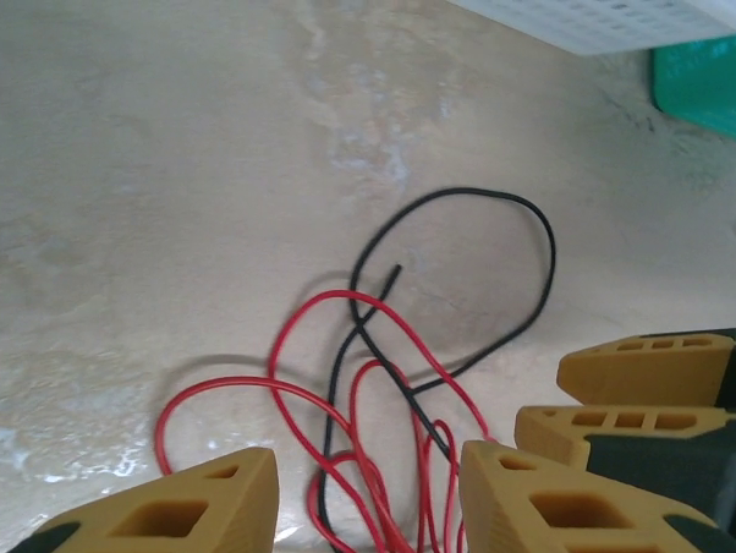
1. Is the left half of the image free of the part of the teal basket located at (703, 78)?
yes
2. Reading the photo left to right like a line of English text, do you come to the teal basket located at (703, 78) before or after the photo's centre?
after
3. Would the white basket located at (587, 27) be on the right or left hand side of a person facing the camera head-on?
left
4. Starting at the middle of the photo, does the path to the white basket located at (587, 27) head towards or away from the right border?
towards
